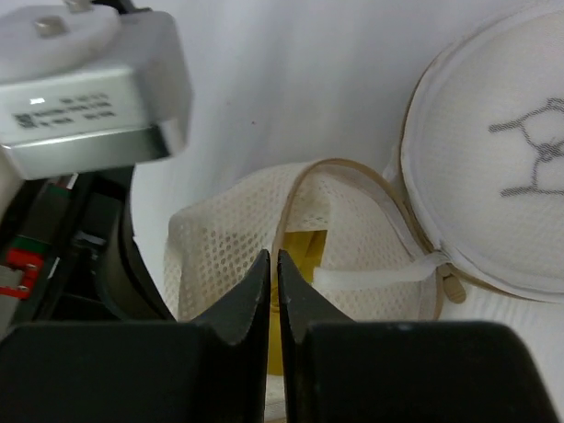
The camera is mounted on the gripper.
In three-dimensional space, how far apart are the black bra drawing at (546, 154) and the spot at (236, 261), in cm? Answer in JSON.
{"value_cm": 17.9}
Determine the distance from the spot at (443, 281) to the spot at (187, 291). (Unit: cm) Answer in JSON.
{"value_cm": 15.1}
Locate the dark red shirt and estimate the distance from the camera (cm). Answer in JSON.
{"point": null, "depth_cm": null}
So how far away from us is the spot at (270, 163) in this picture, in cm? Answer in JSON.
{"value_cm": 26.3}
